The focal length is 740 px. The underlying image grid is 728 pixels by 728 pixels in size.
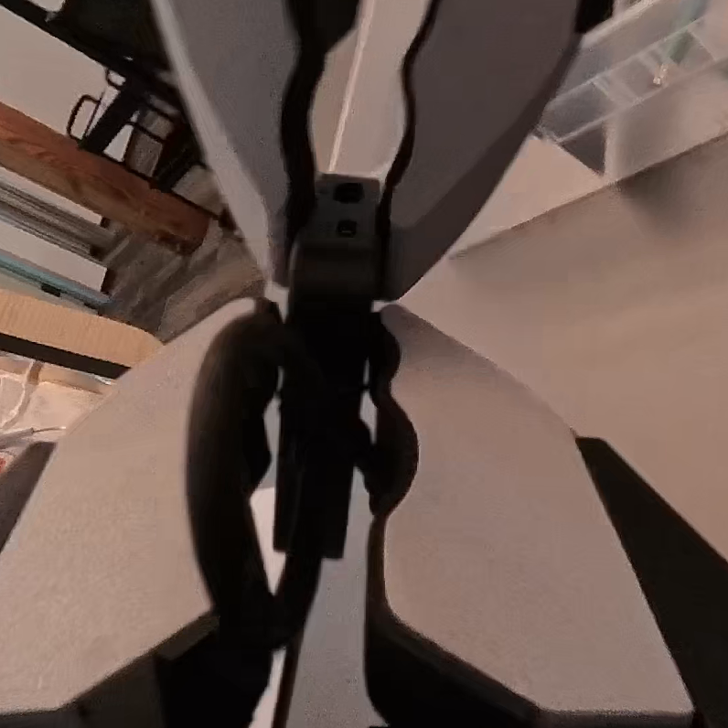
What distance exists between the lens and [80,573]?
7.5 centimetres

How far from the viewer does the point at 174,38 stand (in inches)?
4.71

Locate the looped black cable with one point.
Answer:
(229,491)

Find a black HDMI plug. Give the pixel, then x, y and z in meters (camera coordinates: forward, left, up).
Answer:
(333, 244), at (0.115, 0.005, 0.019)

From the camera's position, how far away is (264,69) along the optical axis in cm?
11.9

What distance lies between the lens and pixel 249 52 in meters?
0.119

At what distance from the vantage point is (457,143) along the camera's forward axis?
12.1cm

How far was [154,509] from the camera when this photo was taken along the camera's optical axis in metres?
0.082

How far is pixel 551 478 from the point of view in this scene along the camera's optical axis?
0.089 metres

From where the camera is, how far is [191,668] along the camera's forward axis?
68 mm
